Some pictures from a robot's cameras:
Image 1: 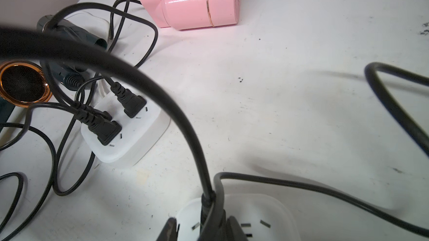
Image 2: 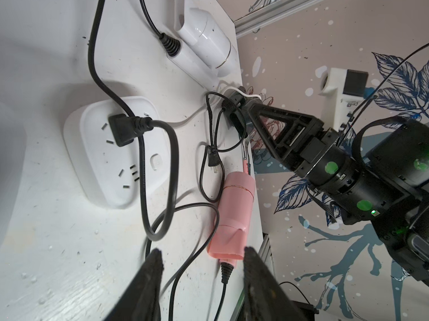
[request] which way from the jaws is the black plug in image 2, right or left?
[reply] left
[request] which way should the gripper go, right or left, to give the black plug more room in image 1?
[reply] right
